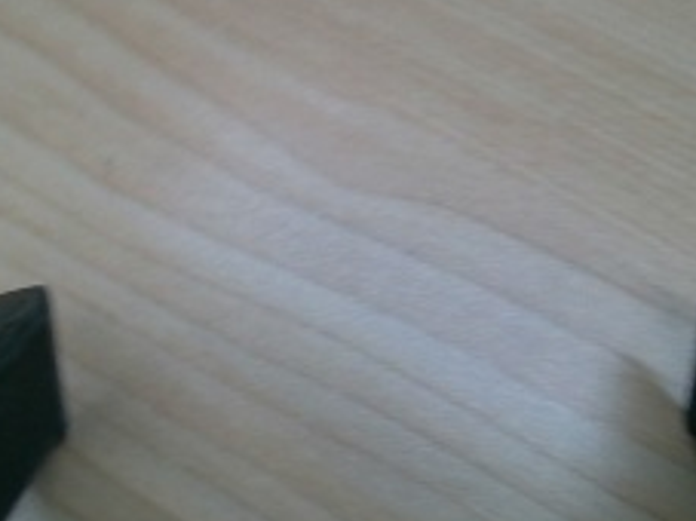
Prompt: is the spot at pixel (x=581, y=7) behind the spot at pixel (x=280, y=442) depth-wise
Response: Yes

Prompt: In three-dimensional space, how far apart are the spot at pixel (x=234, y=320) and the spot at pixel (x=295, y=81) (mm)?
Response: 50 millimetres

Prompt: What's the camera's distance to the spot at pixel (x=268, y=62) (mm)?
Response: 129 millimetres

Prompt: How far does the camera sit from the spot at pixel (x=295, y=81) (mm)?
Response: 127 millimetres

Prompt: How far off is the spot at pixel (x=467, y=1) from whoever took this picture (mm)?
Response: 139 millimetres

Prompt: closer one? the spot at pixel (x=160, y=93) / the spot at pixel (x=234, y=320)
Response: The spot at pixel (x=234, y=320)

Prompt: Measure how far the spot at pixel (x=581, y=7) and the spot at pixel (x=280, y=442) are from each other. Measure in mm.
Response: 106 millimetres

